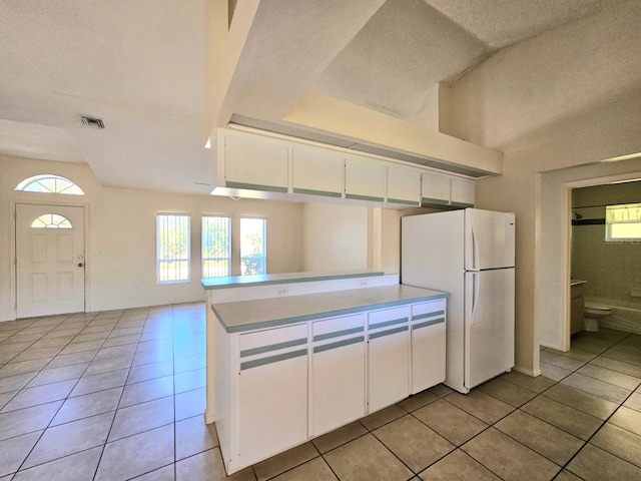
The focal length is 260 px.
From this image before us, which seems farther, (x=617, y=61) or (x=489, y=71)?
(x=489, y=71)

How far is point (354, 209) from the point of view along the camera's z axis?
15.1 feet

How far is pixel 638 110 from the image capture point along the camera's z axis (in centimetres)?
214

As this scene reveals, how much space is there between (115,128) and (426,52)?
128 inches

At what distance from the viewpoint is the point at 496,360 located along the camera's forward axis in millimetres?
2637

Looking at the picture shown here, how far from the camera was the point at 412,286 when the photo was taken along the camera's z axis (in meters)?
2.91

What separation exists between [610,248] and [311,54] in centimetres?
589

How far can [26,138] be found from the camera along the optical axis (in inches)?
139

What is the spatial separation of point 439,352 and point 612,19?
315 cm

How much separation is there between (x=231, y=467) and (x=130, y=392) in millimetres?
1605

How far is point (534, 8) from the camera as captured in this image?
2.19 meters

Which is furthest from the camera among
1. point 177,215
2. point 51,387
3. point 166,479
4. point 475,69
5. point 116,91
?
point 177,215

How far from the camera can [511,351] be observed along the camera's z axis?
279cm

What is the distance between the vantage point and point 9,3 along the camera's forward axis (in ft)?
4.48

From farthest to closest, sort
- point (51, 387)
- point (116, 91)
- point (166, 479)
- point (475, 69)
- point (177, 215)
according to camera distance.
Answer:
point (177, 215) → point (475, 69) → point (51, 387) → point (116, 91) → point (166, 479)

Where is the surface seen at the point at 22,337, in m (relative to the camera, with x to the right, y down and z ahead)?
(-4.27, 1.39, 3.68)

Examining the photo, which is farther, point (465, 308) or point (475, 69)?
point (475, 69)

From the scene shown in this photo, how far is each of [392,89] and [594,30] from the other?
1.76m

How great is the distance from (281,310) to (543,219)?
12.3 feet

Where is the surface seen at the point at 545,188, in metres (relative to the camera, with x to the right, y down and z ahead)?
(2.98, -0.68, 3.40)

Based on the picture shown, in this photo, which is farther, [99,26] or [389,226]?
[389,226]

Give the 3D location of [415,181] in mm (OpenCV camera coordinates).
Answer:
(1011, -626, 2740)

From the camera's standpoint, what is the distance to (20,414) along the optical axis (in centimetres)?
210
